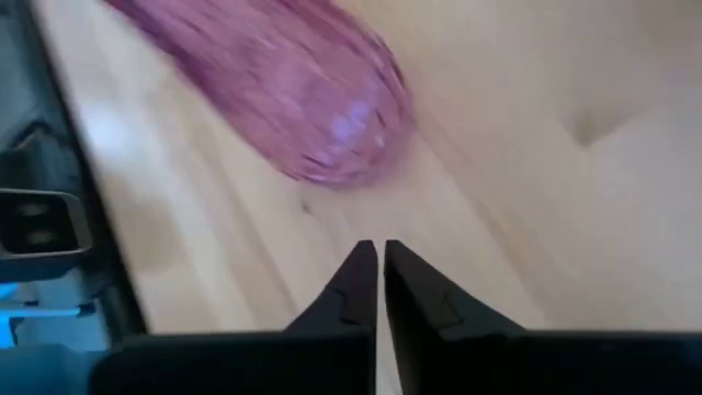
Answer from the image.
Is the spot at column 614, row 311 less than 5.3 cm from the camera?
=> nope
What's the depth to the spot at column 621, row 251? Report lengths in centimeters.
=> Around 13.0 cm.
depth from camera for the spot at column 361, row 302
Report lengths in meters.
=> 0.066 m from the camera.
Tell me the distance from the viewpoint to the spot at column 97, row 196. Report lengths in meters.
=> It's roughly 0.239 m from the lens.
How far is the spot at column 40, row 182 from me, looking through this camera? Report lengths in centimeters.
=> Around 22.8 cm.
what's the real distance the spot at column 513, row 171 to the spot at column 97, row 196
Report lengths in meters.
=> About 0.257 m apart.
